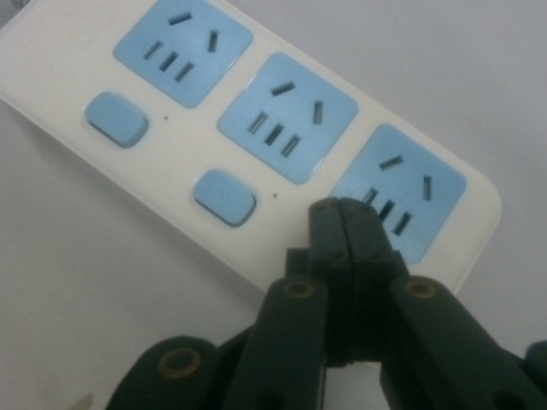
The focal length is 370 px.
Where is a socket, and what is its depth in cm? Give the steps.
Pixel: (402, 193)
Edge pixels: (354, 160), (444, 225)
Size in pixels = √((444 − 354)² + (225 − 160)²) = 111 px
Actual size ≈ 3.4 cm
Distance = focal length × actual size ÷ size in pixels = 370 × 3.4 ÷ 111 = 11.3 cm
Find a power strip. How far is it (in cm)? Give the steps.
Pixel: (115, 128)
Edge pixels: (180, 229), (301, 51)
Size in pixels = √((301 − 180)² + (229 − 51)²) = 215 px
Actual size ≈ 7.0 cm
Distance = focal length × actual size ÷ size in pixels = 370 × 7.0 ÷ 215 = 12.0 cm
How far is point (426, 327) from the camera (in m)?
0.06
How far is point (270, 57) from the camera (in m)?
0.12
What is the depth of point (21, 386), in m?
0.13
